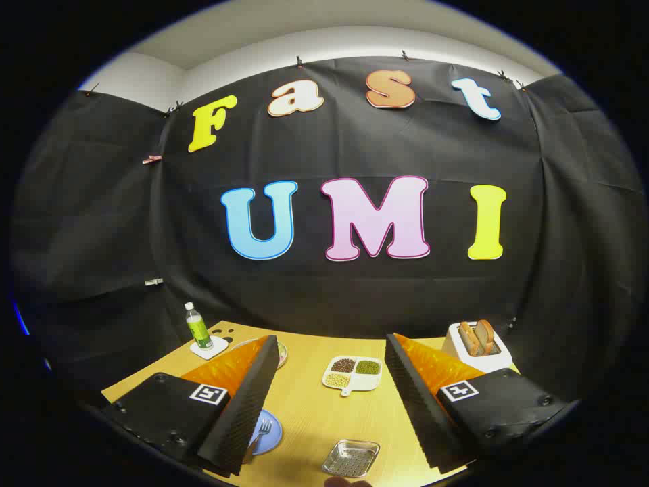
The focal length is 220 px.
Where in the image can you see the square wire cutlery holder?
(351, 458)

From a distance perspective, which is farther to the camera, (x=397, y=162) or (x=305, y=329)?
(x=305, y=329)

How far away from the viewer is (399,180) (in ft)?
2.239

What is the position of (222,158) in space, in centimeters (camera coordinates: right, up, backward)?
(-44.0, 42.0, -81.4)

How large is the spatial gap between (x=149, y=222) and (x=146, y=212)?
0.067 metres

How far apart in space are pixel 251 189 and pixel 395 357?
2.715ft

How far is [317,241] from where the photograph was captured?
777 mm

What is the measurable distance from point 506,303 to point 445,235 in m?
0.448

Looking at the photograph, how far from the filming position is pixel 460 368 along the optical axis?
8.0cm

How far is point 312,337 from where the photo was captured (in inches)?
31.21

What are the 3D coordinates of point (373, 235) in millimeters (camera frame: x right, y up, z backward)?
(164, 33, -731)

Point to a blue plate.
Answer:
(270, 437)

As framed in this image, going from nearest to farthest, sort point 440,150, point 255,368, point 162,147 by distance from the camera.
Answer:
point 255,368, point 440,150, point 162,147

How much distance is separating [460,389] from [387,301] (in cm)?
73.8

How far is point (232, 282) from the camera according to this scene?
889mm

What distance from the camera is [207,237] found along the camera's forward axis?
34.71 inches

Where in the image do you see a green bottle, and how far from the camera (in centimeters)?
[197,327], 62.8 centimeters

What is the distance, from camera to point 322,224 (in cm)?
76.5

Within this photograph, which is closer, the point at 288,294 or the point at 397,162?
the point at 397,162

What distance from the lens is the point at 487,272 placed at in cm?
65.2
